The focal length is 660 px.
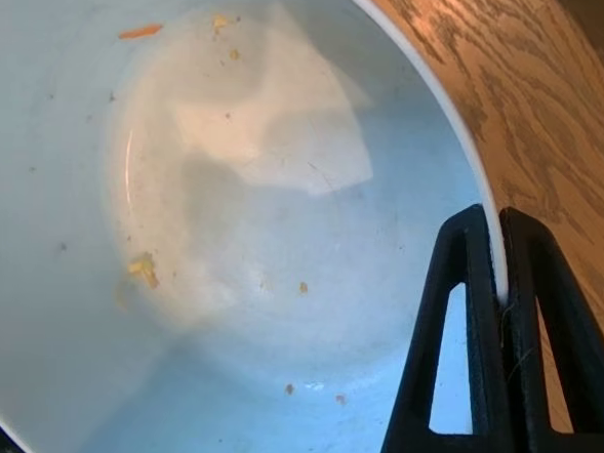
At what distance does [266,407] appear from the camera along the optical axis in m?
0.183

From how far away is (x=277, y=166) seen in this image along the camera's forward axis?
0.177m

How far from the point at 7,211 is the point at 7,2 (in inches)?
2.03

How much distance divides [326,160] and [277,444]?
0.075 metres

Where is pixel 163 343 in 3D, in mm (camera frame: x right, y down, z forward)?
(-37, 33, 192)

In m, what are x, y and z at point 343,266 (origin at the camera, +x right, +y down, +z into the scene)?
(0.011, 0.011, 0.176)

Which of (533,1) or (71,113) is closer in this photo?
(71,113)

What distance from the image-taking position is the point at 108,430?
17.5 cm

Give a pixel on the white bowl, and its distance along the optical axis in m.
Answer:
(192, 218), 0.190 m

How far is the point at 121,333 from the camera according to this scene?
18.8 cm

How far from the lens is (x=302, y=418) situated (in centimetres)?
17.8

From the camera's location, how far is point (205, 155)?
0.600 ft

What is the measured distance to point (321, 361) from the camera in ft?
0.602

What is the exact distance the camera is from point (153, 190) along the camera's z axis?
0.189 meters

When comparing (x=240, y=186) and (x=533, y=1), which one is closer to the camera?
(x=240, y=186)

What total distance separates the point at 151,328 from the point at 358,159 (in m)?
0.076

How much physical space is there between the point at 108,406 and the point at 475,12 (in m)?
0.517

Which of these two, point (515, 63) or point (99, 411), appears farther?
point (515, 63)
